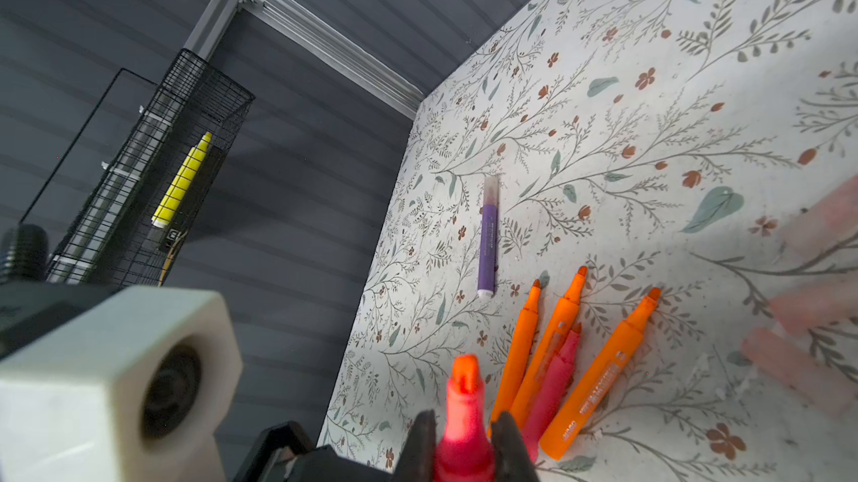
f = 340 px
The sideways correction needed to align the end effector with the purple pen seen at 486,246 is 0.6 in right.
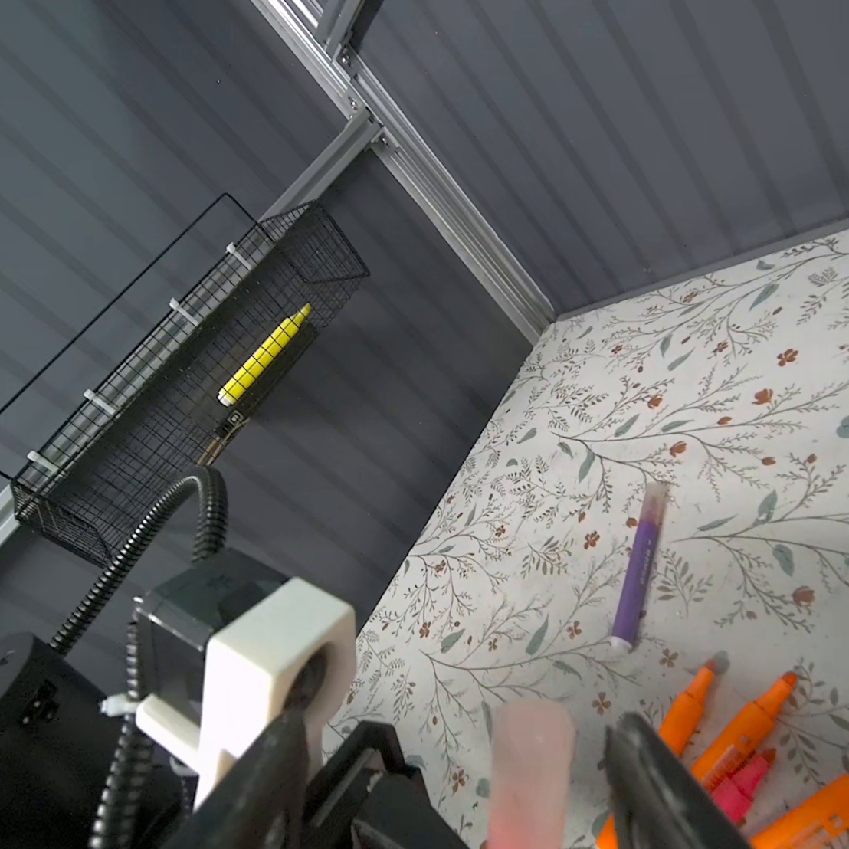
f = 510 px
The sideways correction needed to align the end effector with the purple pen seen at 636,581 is 4.9 in right.
